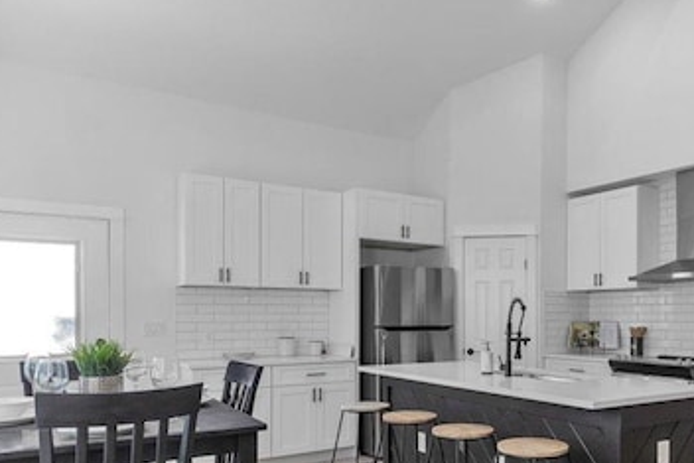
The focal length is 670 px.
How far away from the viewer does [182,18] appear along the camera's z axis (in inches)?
217

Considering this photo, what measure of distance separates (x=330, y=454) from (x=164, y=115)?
3.26 meters

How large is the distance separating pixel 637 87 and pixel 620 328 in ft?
7.21

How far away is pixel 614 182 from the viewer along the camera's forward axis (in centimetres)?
581

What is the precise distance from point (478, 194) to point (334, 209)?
1418mm

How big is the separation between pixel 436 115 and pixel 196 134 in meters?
2.42

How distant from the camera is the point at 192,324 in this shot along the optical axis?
6.00m

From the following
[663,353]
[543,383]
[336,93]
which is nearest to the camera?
[543,383]

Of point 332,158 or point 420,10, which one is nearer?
point 420,10

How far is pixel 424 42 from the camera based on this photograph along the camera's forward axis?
244 inches

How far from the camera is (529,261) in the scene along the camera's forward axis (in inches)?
238

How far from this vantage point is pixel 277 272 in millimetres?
6111

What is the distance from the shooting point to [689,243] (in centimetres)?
513

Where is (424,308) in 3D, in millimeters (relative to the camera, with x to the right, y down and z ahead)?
(730, 717, 6135)

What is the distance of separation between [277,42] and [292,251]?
1.77m

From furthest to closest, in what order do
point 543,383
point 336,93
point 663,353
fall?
point 336,93 > point 663,353 > point 543,383

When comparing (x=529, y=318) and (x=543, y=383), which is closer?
(x=543, y=383)

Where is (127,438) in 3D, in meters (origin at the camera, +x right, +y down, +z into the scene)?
(-0.75, 0.73, 2.43)

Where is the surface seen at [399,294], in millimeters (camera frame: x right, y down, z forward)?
(489, 583, 6111)

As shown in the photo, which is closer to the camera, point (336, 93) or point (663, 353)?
point (663, 353)

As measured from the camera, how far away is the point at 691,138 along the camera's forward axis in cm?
512

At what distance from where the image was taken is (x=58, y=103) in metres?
5.74

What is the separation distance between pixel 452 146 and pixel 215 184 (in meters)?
2.37
